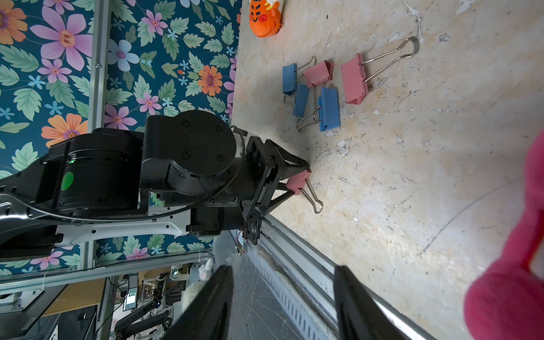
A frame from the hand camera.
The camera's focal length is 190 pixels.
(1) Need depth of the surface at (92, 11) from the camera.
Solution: Its depth is about 57.7 cm.
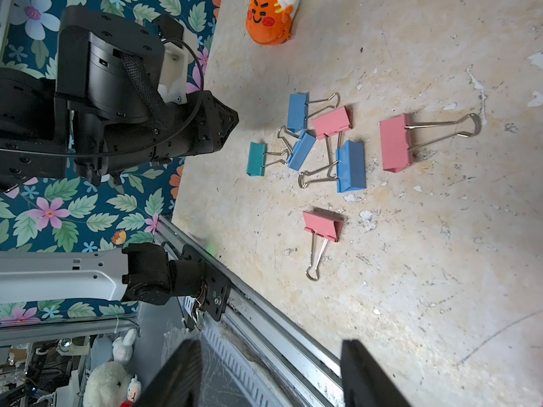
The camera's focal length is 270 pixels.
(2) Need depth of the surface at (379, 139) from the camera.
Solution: Its depth is about 29.3 cm.
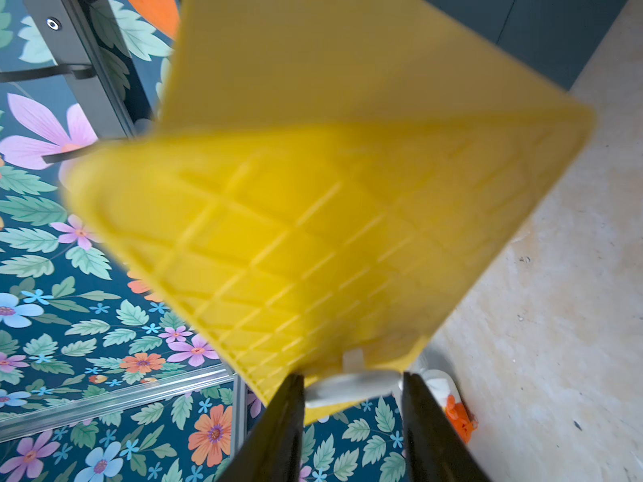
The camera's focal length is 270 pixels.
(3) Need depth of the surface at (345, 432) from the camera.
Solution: Its depth is about 70.2 cm.
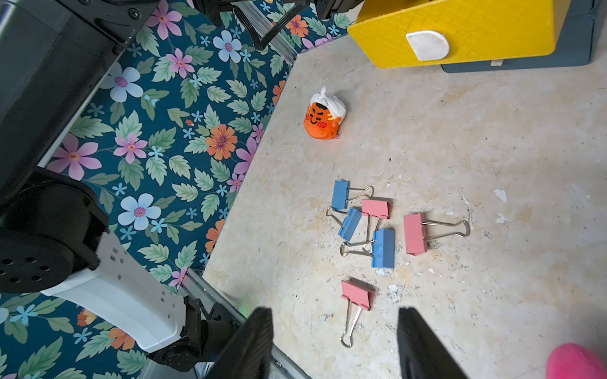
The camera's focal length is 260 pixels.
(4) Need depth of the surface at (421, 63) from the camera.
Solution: Its depth is about 26.0 cm.
